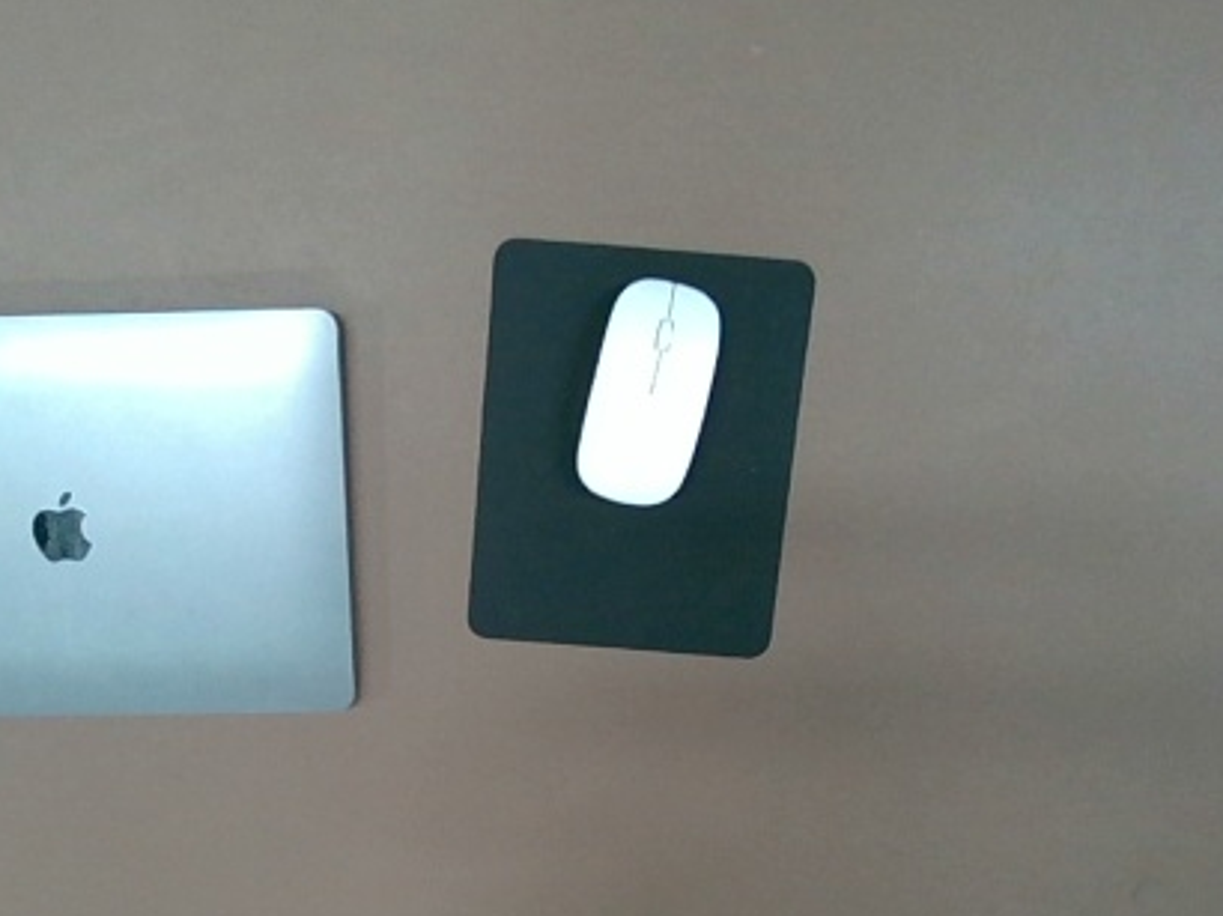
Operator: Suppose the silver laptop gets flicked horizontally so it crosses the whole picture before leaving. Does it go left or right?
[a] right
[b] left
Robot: a
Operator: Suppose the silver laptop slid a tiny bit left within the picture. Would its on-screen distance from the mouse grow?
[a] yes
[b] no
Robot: a
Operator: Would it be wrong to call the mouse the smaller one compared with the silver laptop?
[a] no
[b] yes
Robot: a
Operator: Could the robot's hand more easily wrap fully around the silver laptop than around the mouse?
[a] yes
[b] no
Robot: b
